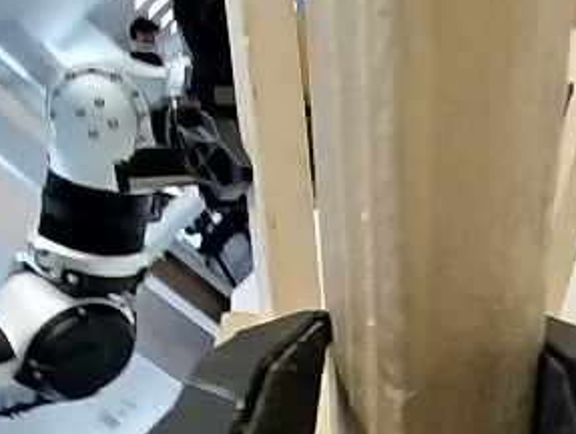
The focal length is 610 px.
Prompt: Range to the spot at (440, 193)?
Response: 2.7 in

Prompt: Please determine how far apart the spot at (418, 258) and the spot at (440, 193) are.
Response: 0.3 in

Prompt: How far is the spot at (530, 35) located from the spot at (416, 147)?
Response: 0.7 in

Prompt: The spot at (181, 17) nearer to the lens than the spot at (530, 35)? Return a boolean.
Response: false

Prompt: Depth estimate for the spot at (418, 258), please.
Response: 2.7 in

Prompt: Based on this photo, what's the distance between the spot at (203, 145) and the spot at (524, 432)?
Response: 9.4 in

